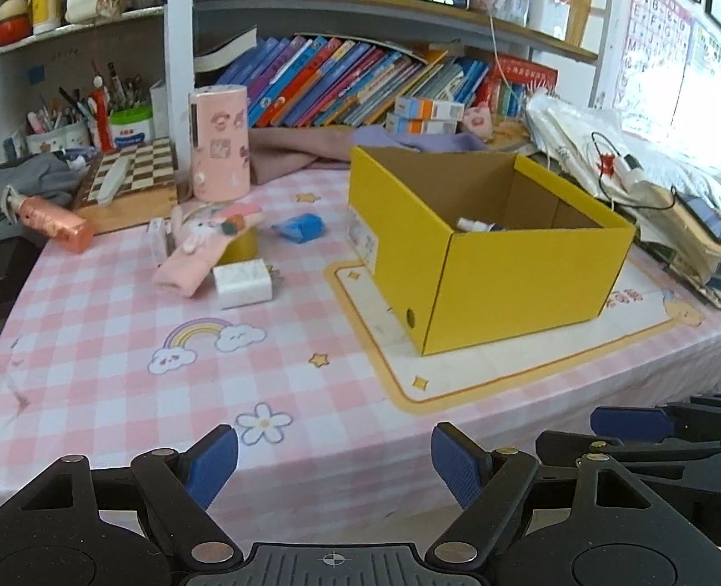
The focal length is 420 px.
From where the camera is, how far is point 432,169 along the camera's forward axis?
0.47m

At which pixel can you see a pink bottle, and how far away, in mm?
[54,221], 390 mm

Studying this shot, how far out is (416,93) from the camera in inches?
31.19

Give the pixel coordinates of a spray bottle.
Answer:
[476, 224]

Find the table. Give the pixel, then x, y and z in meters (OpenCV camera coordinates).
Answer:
(112, 370), at (-0.199, 0.059, 0.286)

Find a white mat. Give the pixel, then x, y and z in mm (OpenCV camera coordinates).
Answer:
(473,365), at (96, 59, 337)

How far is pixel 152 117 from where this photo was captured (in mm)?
646

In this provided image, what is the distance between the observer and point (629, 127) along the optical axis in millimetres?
1268

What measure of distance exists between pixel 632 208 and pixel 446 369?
1.900 feet

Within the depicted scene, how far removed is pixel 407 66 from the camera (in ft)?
2.47

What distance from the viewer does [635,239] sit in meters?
0.62

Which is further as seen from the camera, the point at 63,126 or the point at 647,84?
the point at 647,84

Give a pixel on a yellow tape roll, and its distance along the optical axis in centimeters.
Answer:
(243, 243), 40.9 centimeters

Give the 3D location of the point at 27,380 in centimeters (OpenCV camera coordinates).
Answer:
(-28.0, 6.7, 26.1)

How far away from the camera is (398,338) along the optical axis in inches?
13.98

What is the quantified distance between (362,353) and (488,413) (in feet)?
0.37

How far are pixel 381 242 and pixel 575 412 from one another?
24.6 cm

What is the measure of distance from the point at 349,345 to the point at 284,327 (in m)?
0.06

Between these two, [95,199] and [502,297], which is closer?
[502,297]

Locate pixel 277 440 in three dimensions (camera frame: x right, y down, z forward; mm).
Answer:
(-55, 97, 260)

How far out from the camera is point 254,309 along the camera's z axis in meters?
0.37

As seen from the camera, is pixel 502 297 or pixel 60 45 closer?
pixel 502 297
